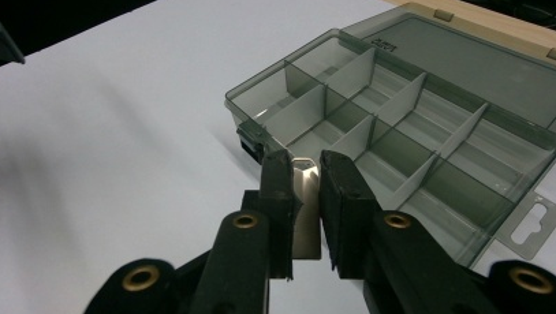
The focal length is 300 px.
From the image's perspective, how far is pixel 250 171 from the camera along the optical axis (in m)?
0.241

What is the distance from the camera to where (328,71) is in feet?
0.991

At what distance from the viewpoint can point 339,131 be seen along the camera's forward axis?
252mm

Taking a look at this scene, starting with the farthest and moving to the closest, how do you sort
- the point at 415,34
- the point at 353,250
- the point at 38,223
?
the point at 415,34, the point at 38,223, the point at 353,250

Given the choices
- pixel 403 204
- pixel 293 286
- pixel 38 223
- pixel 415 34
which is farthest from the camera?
pixel 415 34

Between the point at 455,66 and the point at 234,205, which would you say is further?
the point at 455,66

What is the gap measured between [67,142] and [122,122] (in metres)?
0.052

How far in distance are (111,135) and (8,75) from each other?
0.197 metres

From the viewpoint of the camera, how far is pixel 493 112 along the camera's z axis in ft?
0.679

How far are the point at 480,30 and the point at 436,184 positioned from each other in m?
0.212

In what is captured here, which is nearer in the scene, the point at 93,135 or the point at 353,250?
the point at 353,250

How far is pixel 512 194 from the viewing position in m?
0.170

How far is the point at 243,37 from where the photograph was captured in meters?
0.355

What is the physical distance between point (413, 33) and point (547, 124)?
0.154m

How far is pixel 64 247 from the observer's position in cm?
21.6

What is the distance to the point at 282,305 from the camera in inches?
7.10

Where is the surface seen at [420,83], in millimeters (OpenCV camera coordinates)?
(111, -57, 230)

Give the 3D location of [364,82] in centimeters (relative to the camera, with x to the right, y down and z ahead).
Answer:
(8.0, -6.9, 27.4)

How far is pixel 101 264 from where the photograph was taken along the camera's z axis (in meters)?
0.206

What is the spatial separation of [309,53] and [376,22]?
0.104 m

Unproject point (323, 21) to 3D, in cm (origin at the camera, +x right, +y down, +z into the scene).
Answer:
(5.5, -16.6, 36.0)

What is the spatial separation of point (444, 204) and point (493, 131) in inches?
2.75

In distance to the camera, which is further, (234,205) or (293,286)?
(234,205)
